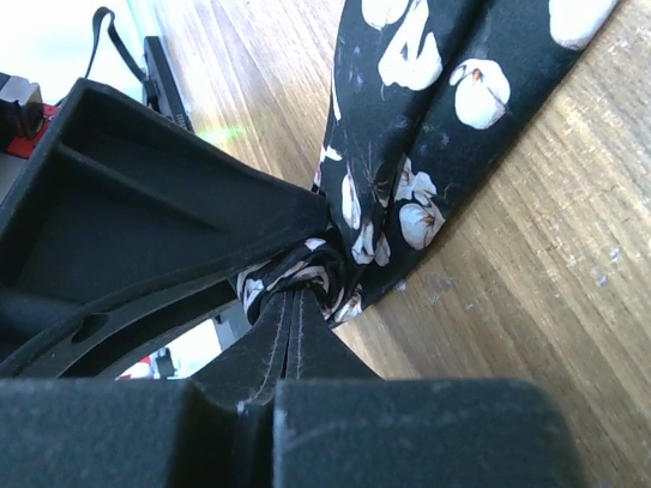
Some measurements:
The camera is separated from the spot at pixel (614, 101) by 7.0 cm.
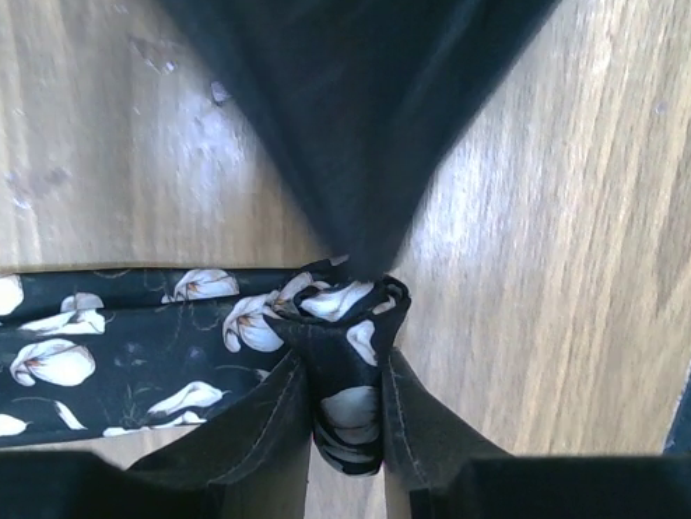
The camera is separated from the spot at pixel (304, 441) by 11.1 cm.
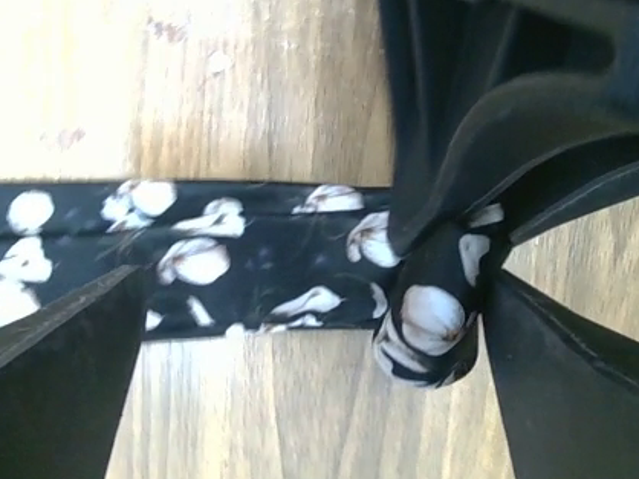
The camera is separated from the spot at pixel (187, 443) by 19.7 cm.
